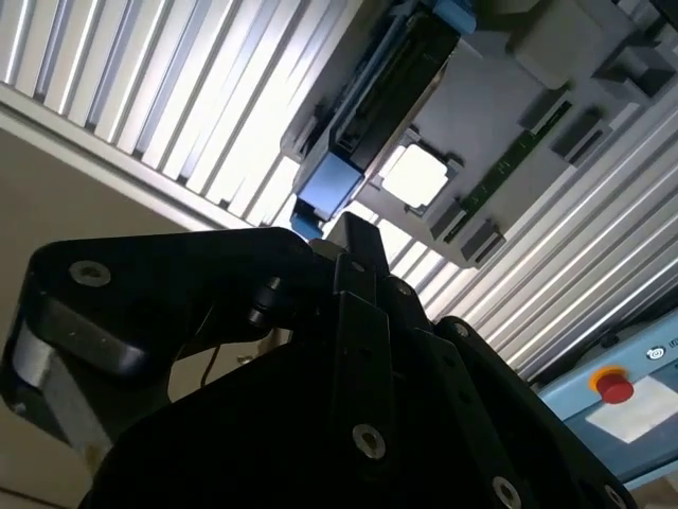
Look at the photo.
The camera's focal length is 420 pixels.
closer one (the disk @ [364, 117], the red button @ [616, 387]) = The disk
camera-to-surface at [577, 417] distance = 0.442 metres
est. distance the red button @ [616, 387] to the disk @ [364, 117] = 0.377 metres
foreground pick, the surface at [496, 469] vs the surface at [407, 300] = The surface at [496, 469]
